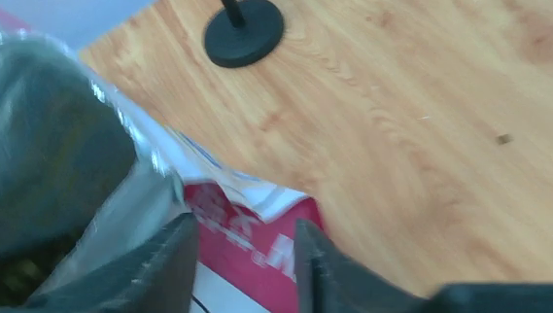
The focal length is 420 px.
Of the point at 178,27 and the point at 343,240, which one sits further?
the point at 178,27

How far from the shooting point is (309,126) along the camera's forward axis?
1.498ft

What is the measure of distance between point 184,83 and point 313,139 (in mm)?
201

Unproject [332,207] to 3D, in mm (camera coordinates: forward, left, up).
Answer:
(405, -54, -50)

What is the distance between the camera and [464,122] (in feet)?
1.350

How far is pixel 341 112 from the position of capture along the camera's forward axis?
1.494ft

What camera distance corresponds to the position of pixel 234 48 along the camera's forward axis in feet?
1.719

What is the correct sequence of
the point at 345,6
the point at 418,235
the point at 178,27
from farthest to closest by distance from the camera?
the point at 178,27 → the point at 345,6 → the point at 418,235

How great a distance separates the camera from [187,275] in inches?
5.69

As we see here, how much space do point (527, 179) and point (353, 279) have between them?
0.348 m

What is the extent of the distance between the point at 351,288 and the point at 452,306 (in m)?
0.045

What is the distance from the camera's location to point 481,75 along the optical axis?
0.432 meters

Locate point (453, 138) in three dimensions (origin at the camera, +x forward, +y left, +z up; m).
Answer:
(0.407, -0.169, 0.017)

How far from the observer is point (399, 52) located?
1.553ft

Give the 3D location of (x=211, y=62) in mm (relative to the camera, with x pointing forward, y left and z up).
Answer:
(547, 86, 122)

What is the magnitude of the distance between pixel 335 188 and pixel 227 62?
221 mm

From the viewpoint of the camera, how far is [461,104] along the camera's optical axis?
422 millimetres

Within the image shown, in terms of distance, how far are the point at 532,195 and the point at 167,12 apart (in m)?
0.525

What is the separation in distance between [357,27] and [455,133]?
0.182m

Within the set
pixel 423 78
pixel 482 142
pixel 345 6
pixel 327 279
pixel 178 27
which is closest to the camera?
pixel 327 279

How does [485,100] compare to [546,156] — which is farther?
[485,100]

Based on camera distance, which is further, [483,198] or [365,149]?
[365,149]

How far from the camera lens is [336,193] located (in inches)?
16.17
